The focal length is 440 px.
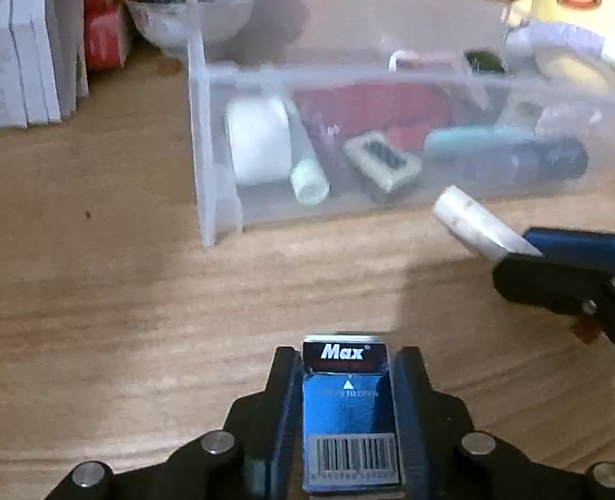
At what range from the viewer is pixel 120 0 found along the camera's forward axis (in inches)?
9.88

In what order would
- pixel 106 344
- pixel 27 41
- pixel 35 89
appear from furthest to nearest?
pixel 35 89 > pixel 27 41 > pixel 106 344

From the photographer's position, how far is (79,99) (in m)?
0.261

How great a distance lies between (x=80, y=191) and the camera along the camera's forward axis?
0.199 meters

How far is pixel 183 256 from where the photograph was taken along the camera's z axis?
0.580 ft

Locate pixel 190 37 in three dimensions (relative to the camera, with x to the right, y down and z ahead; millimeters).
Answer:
(-46, -80, 147)

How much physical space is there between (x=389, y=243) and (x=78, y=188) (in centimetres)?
15.8

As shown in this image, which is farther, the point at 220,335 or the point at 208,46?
the point at 208,46

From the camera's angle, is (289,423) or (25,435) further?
(25,435)

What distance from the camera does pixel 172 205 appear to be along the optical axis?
0.198 meters

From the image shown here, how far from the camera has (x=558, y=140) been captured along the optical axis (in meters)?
0.197

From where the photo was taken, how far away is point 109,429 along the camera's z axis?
0.406ft

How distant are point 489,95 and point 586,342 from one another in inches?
4.46

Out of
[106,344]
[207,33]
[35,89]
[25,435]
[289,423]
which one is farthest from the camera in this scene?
[207,33]

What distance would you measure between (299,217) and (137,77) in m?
0.192

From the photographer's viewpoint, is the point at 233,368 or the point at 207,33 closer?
the point at 233,368

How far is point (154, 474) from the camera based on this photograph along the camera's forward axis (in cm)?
7.6

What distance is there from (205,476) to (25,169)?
217 mm

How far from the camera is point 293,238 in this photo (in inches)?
7.47

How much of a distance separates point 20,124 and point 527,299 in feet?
0.976

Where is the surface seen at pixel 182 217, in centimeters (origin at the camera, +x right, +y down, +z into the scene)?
(-5.7, -1.5, 19.3)

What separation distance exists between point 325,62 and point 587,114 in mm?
188

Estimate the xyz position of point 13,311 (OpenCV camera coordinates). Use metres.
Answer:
(-0.122, 0.025, 0.148)
